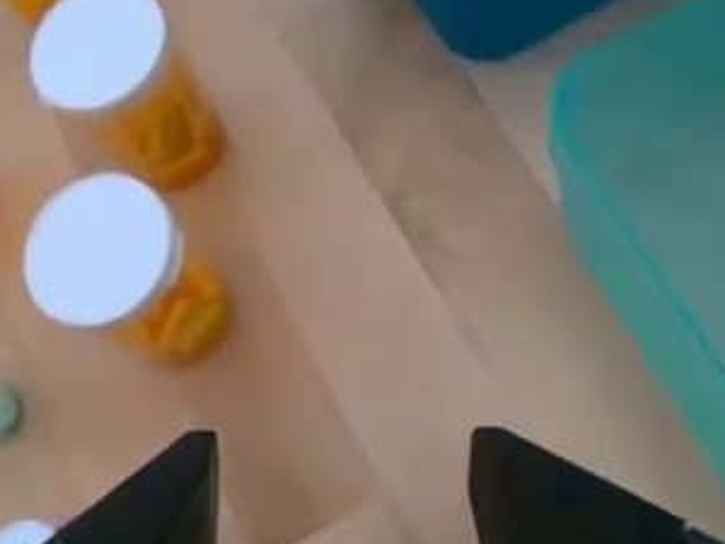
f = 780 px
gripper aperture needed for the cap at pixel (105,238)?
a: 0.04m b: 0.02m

a

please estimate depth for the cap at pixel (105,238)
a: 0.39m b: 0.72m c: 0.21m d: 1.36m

c

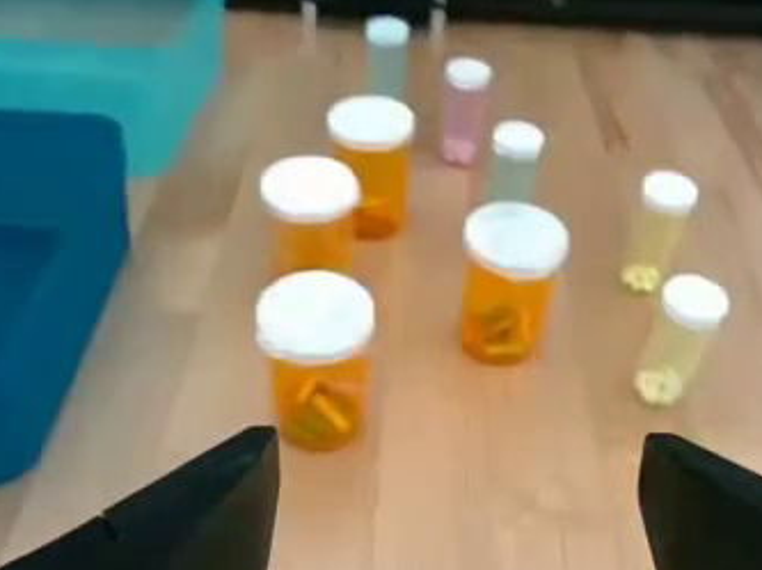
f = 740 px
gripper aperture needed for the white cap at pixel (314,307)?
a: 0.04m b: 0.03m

a

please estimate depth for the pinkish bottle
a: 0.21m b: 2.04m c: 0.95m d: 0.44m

d

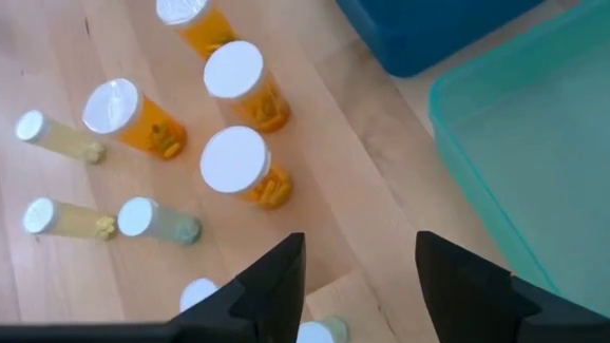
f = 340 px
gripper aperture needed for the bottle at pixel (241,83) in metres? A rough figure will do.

0.04m

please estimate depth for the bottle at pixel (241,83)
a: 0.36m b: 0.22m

b

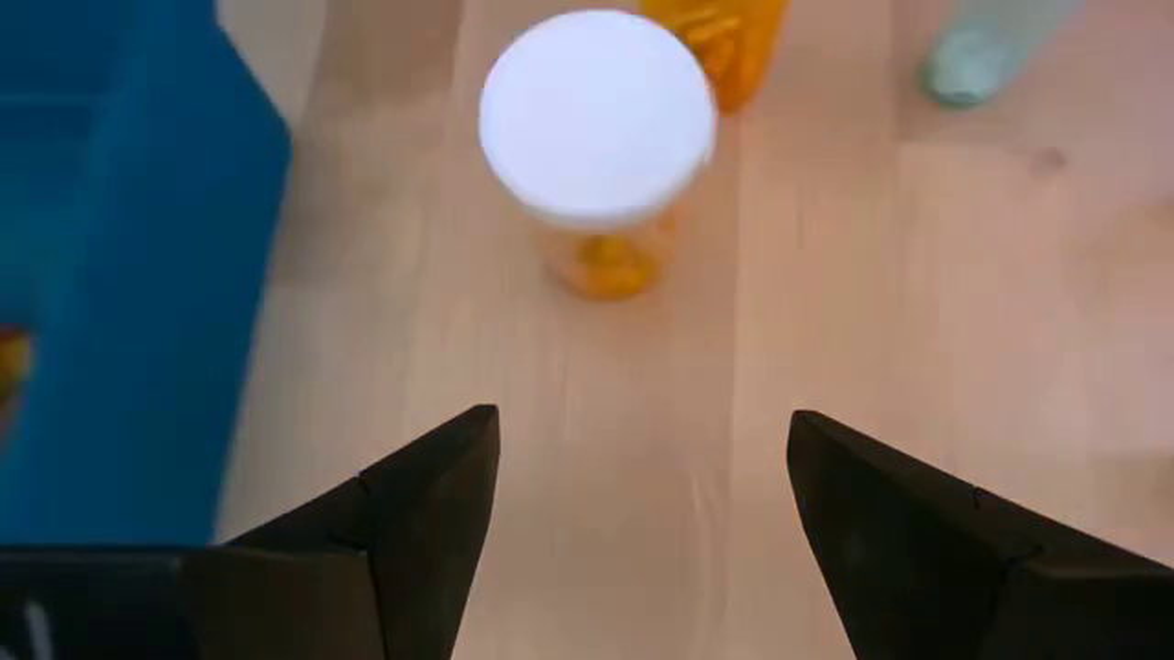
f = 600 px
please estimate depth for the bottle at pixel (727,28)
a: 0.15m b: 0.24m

a

